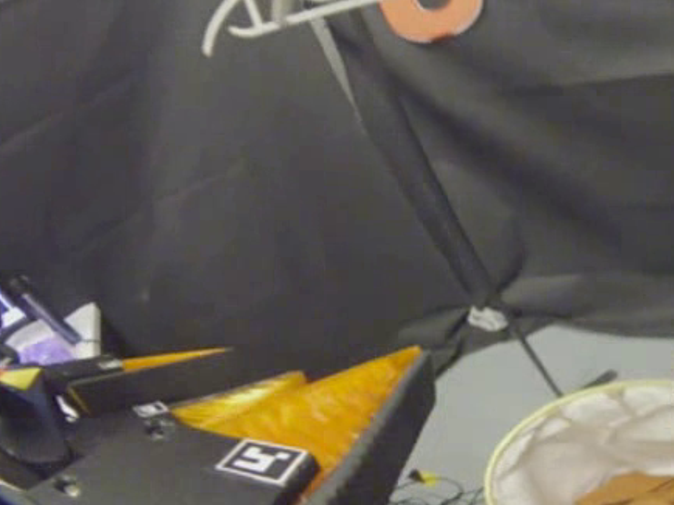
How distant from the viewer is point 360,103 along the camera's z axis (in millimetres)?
925

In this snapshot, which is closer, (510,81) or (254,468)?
(254,468)

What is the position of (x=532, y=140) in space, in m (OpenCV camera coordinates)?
(0.404, -0.273, 0.905)

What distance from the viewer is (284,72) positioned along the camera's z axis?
94.2cm

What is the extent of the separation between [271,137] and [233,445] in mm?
1037

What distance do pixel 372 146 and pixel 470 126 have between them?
228 millimetres

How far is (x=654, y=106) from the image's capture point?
0.66m

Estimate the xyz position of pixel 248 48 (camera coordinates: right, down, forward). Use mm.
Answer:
(-246, -480, 933)

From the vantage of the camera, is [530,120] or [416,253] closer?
[530,120]

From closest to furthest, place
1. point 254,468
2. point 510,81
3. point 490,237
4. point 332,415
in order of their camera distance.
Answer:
point 254,468 → point 332,415 → point 510,81 → point 490,237

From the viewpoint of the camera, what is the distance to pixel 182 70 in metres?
1.02

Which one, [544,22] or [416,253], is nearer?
[544,22]

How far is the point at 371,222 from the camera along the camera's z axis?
3.765ft

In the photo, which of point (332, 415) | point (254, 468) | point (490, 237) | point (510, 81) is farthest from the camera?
point (490, 237)

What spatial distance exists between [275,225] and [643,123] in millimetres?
932

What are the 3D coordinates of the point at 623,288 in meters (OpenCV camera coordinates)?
(0.662, 0.108, 0.951)

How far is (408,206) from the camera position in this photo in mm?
1071

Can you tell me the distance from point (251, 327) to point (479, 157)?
3.138 ft

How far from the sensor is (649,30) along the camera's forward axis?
57.7 cm

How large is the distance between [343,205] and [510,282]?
0.51 m

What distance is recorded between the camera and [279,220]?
1238mm

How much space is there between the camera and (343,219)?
1171 mm
